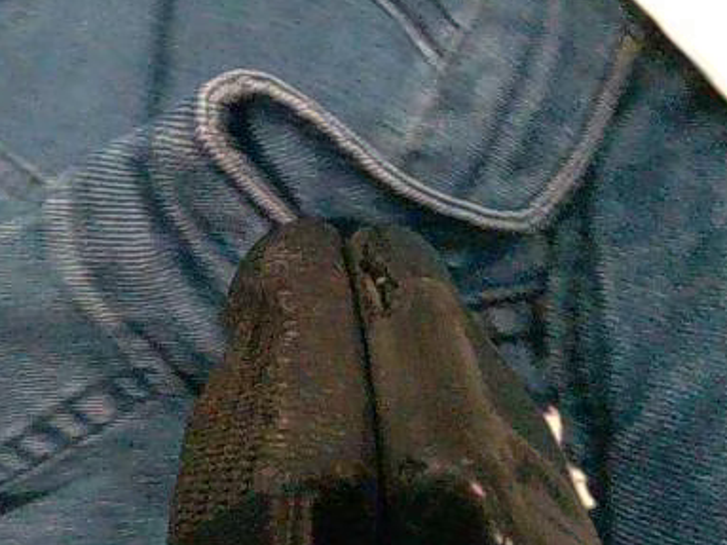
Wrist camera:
Prompt: Please tell me the depth of the point at (503, 375) as seen from the camera.
Response: 7.2 centimetres

Prompt: Which has the larger distance to the camera, the point at (686, 109) or the point at (10, 10)?
Response: The point at (10, 10)

Prompt: camera to the point at (101, 204) distance pls
Response: 10.2 centimetres

Prompt: Tell me the distance between the camera and the point at (545, 242).
Response: 12.4 centimetres

Prompt: Depth to the point at (130, 375), please.
Response: 11.0 centimetres

Prompt: How far is the point at (625, 247) from where the picture was taken?
Response: 11.8 centimetres

